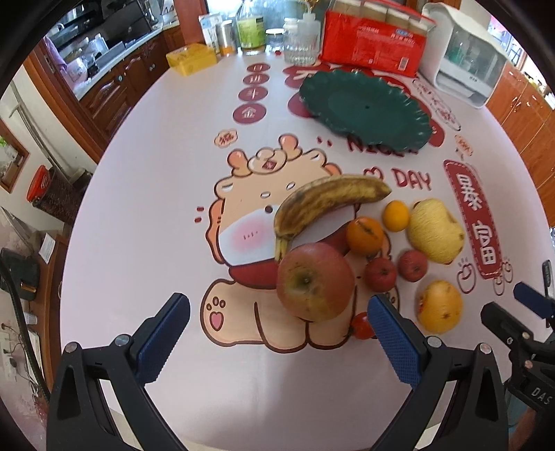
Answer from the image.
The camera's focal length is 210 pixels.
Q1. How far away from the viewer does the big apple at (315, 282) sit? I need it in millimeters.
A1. 152

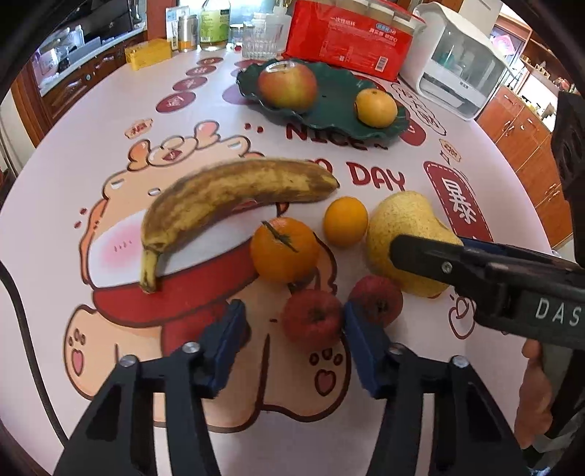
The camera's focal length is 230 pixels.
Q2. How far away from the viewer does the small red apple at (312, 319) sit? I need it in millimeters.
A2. 108

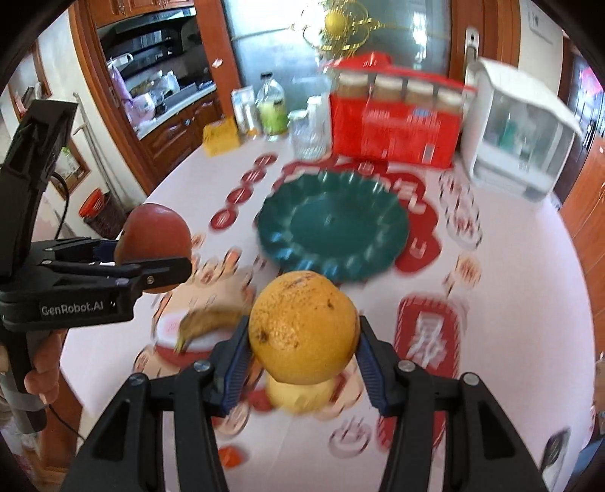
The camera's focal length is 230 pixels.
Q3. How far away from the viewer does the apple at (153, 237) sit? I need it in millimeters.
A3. 133

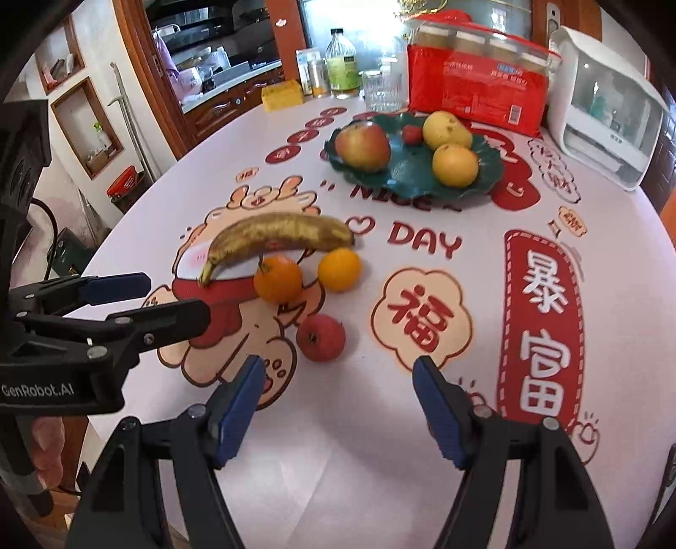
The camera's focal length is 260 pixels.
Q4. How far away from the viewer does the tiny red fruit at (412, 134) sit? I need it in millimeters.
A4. 302

